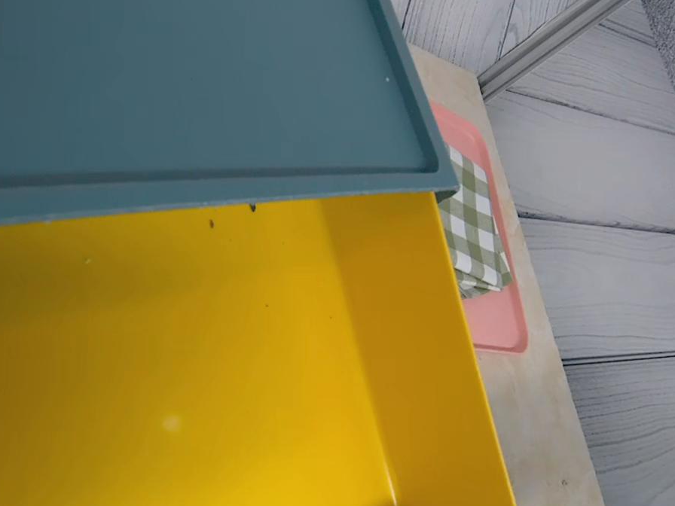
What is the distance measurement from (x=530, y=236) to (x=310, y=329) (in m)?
0.673

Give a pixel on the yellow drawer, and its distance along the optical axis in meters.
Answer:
(172, 375), 0.170 meters

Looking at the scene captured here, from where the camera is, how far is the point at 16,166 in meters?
0.092

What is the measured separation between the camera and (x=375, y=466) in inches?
8.95

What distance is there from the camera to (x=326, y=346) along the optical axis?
22.2cm

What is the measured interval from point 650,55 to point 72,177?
0.811m

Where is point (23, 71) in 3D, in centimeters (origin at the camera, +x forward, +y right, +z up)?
(10.0, -6.4, 3.5)

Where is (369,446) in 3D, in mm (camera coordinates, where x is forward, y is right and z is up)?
(227, 14, -84)

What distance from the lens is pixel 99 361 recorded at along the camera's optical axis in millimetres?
154

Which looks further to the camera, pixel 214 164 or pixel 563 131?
pixel 563 131

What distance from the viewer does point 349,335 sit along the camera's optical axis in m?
0.232

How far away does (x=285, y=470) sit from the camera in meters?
0.194

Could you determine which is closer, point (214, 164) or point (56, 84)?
point (56, 84)

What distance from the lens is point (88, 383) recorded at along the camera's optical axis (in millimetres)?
150

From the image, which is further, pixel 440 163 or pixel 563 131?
pixel 563 131

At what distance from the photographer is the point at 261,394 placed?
0.194 metres

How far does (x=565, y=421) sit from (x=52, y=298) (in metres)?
0.676

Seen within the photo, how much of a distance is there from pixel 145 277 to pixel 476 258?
503mm
